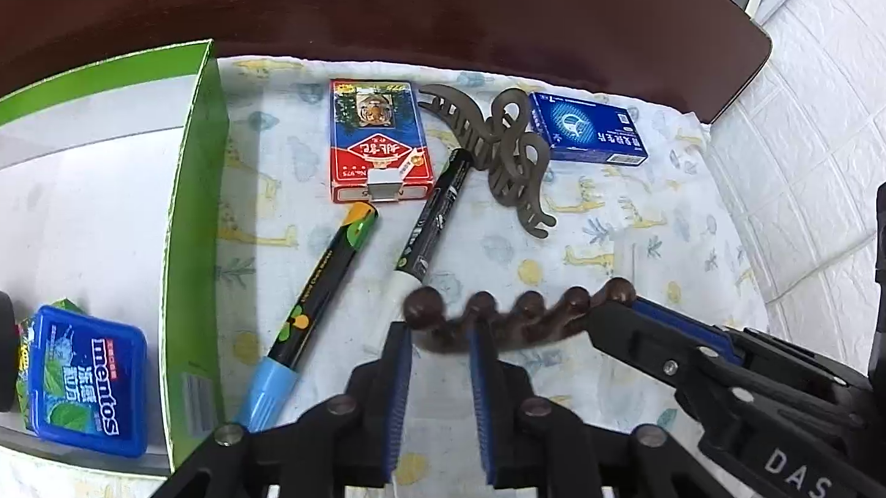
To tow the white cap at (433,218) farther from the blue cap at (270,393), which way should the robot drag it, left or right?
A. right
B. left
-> A.
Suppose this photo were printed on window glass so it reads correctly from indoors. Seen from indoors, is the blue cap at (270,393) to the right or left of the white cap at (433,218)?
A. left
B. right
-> A.
